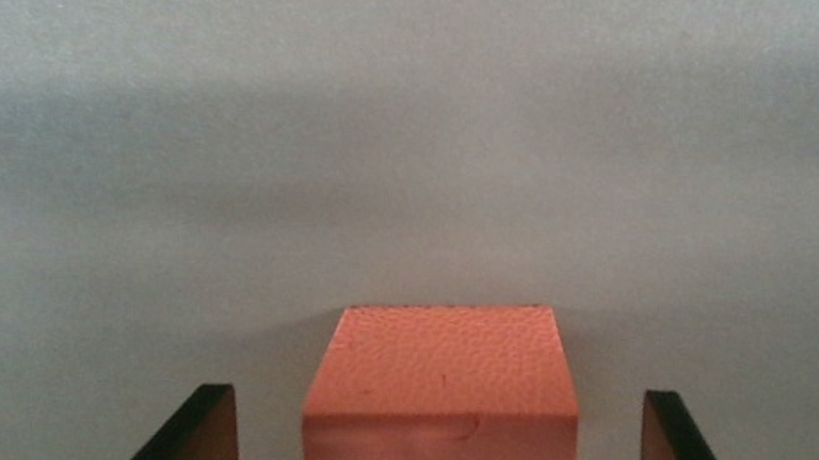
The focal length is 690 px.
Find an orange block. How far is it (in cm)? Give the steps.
Location: (439, 409)
Edge pixels: (304, 446), (574, 446)
Span in the image = 574 - 304 = 270 px
Physical span ≈ 5.6 cm
Depth = focal length * physical span / span in the image = 690 * 5.6 / 270 = 14.3 cm
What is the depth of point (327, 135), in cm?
18.8
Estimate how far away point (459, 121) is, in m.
0.188
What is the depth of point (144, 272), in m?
0.195
